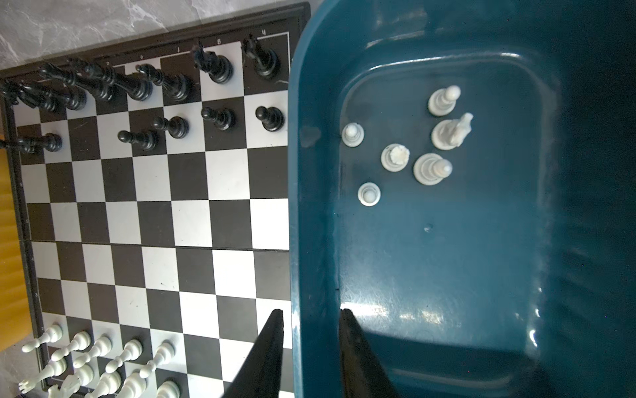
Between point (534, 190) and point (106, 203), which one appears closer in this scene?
point (534, 190)

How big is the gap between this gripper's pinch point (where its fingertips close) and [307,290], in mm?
32

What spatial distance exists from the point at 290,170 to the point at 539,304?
0.180 m

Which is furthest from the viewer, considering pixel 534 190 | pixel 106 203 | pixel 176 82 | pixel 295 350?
pixel 106 203

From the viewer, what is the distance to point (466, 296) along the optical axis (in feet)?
0.513

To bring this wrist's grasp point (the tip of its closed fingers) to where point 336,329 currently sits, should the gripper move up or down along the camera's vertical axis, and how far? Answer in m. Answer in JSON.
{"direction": "down", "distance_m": 0.050}

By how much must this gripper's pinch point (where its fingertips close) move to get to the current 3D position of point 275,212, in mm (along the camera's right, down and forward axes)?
(-25, -37, 70)

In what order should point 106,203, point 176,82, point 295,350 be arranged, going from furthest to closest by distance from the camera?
point 106,203, point 176,82, point 295,350

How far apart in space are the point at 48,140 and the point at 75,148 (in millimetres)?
21

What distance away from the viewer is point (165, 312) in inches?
7.70

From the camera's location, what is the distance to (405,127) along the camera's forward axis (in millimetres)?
155

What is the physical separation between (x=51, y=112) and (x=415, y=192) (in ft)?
1.070

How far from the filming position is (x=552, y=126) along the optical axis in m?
0.135

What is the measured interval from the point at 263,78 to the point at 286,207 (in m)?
0.087

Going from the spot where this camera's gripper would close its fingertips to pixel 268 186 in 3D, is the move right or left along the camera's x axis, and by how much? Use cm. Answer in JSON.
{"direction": "left", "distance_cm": 3.0}

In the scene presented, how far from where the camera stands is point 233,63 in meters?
0.163

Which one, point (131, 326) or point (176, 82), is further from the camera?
point (131, 326)

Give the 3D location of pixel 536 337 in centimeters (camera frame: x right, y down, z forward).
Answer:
(14.8, 8.9, 14.7)

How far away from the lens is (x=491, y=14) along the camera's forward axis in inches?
4.61

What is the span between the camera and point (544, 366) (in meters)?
0.143

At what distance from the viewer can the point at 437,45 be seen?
0.139m

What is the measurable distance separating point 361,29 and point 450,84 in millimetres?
70

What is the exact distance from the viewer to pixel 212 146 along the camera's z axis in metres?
0.172

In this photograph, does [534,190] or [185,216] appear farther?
[185,216]

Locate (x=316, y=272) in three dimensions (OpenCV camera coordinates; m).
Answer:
(0.003, 0.047, 0.142)

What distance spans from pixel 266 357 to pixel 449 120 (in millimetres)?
158

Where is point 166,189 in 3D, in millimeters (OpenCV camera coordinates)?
(-119, -3, 184)
